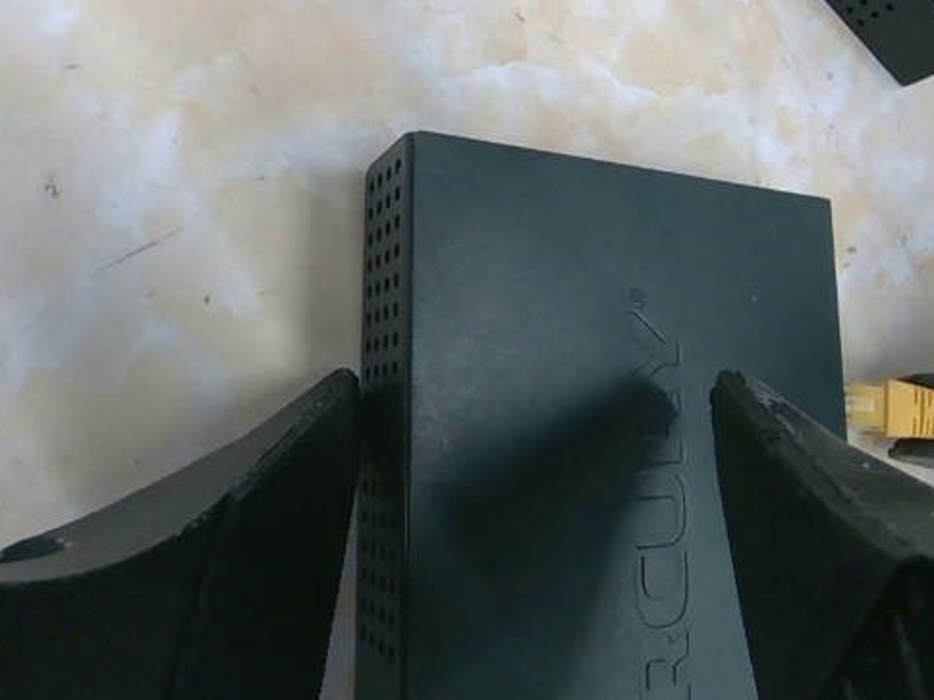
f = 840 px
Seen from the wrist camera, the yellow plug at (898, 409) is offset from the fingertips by 8.3 centimetres right.
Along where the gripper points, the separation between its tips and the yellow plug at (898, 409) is 2.1 centimetres.
